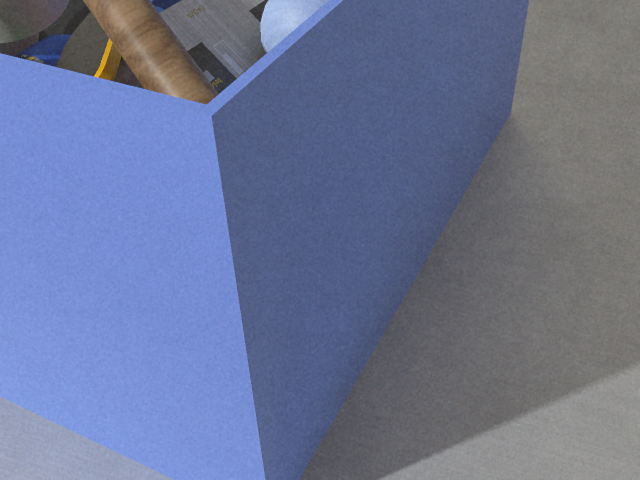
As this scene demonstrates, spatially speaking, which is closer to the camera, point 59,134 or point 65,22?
point 59,134

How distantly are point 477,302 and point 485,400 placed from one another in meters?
0.072

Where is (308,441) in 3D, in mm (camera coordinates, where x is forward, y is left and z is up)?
(352, 6, -97)

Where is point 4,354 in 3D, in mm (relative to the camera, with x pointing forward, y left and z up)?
(361, 156, -57)

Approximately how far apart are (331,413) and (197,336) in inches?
5.16

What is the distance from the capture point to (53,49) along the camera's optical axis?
545 millimetres

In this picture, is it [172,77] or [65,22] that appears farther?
[65,22]

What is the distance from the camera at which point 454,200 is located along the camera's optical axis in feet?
1.641

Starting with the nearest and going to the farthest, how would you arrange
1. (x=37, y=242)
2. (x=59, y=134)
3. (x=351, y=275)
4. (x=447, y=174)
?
(x=59, y=134)
(x=37, y=242)
(x=351, y=275)
(x=447, y=174)

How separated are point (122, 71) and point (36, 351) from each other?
0.139 m

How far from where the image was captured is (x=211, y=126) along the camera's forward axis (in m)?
0.197

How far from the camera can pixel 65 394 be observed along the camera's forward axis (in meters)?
0.356

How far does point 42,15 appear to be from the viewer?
51.5cm

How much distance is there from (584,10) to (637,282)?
403mm

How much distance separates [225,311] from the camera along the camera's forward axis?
0.248 m

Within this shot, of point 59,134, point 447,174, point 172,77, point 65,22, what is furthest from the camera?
point 65,22

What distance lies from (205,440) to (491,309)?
0.200 m

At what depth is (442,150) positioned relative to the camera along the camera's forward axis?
43.1cm

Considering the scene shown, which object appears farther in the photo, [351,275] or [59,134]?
[351,275]

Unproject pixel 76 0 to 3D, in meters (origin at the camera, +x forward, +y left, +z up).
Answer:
(0.631, 0.211, 0.207)

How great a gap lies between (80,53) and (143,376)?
186 mm

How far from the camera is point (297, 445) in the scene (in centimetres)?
33.9

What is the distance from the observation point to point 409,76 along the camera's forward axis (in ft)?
1.104
